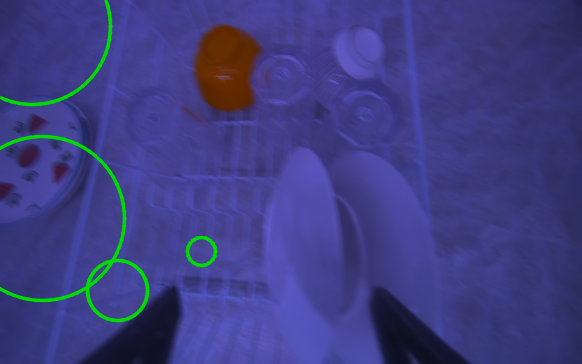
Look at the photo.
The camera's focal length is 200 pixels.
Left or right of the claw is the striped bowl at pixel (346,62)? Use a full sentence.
Horizontally, the striped bowl at pixel (346,62) is offset from the gripper to the right.
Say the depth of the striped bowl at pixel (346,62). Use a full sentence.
The range from the camera to the striped bowl at pixel (346,62) is 24.3cm.
